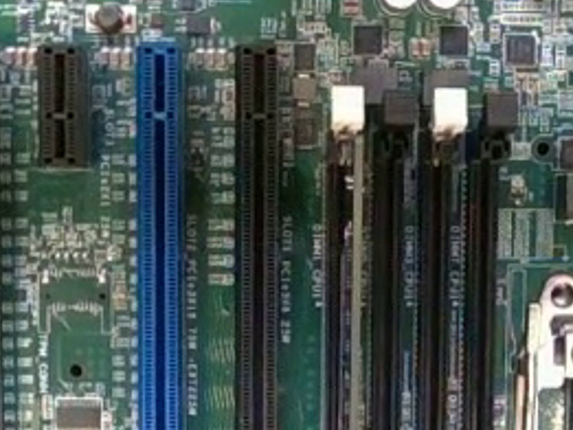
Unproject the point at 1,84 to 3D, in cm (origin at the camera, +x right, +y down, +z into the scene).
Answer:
(-6.2, -2.8, 18.7)

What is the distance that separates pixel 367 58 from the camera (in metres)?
0.19

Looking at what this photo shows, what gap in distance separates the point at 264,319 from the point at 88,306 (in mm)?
39

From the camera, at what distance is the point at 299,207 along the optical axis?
0.620 feet

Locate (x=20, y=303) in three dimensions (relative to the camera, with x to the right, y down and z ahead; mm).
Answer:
(-58, 19, 188)

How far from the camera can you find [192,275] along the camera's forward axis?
188mm

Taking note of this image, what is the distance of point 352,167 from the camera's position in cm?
18.5

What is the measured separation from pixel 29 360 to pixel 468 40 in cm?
11.9

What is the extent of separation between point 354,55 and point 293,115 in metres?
0.02

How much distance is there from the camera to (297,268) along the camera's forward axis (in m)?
0.19

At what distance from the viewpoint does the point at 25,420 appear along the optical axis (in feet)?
0.62

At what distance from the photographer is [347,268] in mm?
187

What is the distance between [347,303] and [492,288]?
0.105 feet

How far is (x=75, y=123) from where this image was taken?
182mm

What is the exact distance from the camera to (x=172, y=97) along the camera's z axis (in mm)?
181

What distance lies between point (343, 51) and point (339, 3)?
1.0cm

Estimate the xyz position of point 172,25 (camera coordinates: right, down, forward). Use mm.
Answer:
(-25, -41, 188)

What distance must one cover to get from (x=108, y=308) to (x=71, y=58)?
0.177 ft
